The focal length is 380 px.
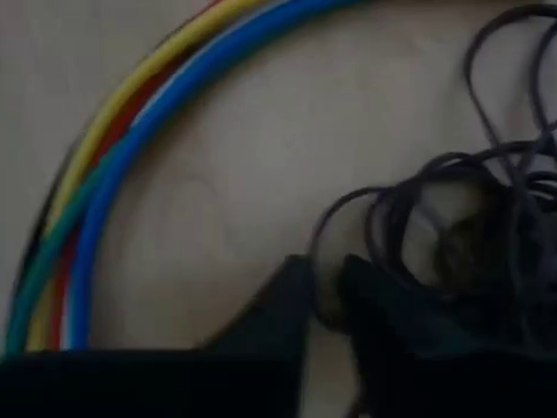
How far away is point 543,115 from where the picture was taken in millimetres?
93

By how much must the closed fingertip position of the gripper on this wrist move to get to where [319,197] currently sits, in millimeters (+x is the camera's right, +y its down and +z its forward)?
(-2, -22, -12)

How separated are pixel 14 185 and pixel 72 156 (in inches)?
0.73

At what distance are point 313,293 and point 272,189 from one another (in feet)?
0.095

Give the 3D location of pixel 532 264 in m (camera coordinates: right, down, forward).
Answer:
(0.060, 0.013, 0.087)

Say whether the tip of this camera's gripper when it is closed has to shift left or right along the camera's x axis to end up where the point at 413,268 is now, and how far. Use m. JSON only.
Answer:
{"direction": "right", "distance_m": 0.022}

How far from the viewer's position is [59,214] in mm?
96

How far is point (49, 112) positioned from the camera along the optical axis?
10.6 centimetres

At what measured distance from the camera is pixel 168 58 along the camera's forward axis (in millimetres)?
101

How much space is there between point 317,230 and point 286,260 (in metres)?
0.012

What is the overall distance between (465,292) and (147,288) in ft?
0.260

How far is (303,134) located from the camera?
0.324 ft

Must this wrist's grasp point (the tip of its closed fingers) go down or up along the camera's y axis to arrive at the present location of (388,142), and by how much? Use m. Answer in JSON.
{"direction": "up", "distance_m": 0.036}

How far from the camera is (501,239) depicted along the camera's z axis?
0.292 feet

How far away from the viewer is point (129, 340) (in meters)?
0.097

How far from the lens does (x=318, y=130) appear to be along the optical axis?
0.098 meters

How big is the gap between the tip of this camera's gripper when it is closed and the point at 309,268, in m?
0.015

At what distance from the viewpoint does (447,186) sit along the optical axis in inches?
3.77

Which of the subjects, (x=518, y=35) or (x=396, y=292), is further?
(x=518, y=35)

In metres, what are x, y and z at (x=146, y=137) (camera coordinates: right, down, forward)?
(-0.033, -0.018, 0.095)

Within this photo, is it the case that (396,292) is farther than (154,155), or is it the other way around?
(154,155)

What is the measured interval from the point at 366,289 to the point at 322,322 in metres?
0.021

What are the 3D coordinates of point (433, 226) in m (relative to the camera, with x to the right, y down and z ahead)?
(0.040, 0.005, 0.095)

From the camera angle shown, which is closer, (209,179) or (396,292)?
(396,292)
